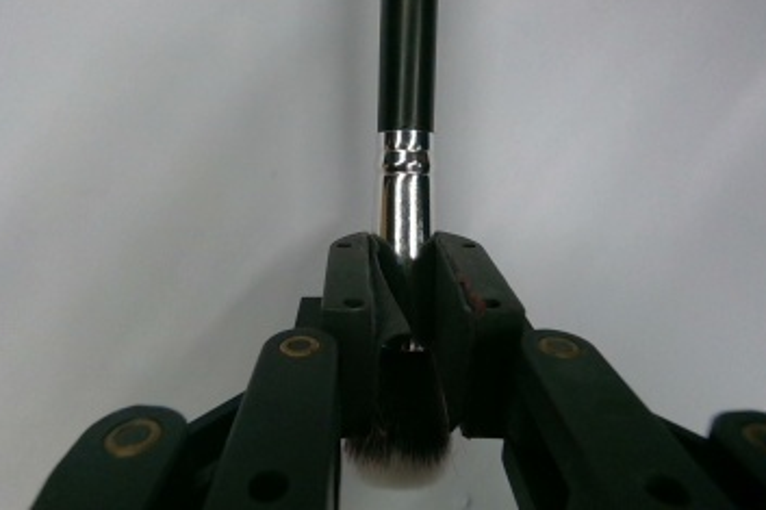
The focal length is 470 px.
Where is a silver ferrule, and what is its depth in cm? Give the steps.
Location: (404, 168)
Edge pixels: (404, 131), (404, 263)
Size in the image = 263 − 131 = 132 px
True size ≈ 2.4 cm
Distance from the camera = focal length × true size ÷ size in the image = 470 × 2.4 ÷ 132 = 8.5 cm
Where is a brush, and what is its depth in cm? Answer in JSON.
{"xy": [404, 439], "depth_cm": 8.5}
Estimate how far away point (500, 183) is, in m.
0.126
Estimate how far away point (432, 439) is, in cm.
8.5
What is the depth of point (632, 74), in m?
0.126
